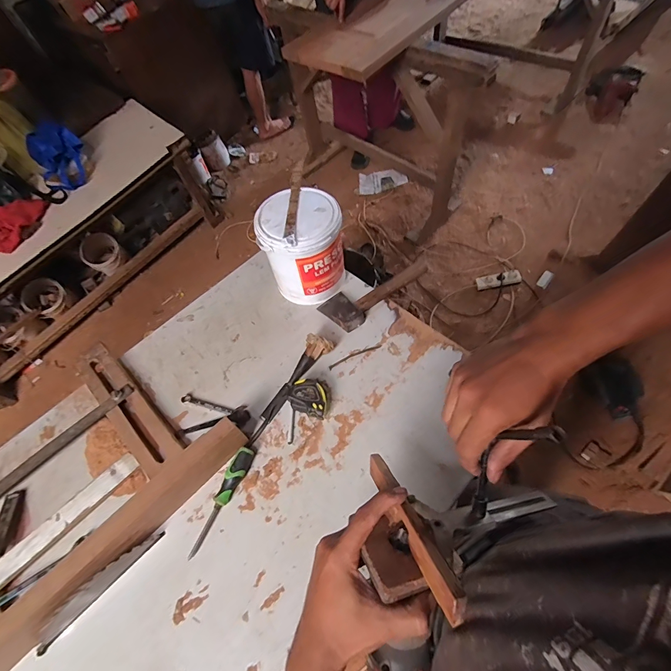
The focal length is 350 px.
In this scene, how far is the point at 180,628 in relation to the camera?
54.6cm

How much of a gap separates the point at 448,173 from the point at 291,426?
145.2cm

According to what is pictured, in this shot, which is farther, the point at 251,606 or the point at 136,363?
the point at 136,363

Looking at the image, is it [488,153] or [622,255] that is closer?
[622,255]

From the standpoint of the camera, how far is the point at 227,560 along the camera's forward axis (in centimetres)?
59.1

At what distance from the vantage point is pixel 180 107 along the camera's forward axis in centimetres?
208.2

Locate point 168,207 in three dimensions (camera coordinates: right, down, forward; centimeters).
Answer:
(-90.7, -69.6, 191.5)

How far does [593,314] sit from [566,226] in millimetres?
1903

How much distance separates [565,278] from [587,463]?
748 millimetres

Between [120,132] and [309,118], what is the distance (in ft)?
3.350

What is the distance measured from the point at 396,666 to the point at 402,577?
0.439 ft

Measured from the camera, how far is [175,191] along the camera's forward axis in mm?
1991

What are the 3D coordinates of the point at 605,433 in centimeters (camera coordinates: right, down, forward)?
(95.5, 34.8, 124.8)

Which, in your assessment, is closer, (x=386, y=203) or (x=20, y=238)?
(x=20, y=238)

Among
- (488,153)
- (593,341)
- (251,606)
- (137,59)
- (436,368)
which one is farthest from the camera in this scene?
(488,153)

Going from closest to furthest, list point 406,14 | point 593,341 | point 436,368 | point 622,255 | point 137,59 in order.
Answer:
point 593,341
point 436,368
point 622,255
point 406,14
point 137,59

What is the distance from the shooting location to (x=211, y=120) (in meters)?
2.273

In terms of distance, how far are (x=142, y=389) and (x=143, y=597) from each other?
377 mm

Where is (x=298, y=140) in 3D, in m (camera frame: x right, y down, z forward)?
(-0.260, -1.358, 2.460)

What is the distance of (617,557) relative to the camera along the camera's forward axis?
0.782 feet

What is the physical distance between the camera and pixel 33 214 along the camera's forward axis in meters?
1.504

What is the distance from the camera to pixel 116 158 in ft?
5.476

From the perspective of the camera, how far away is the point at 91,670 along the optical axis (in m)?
0.538
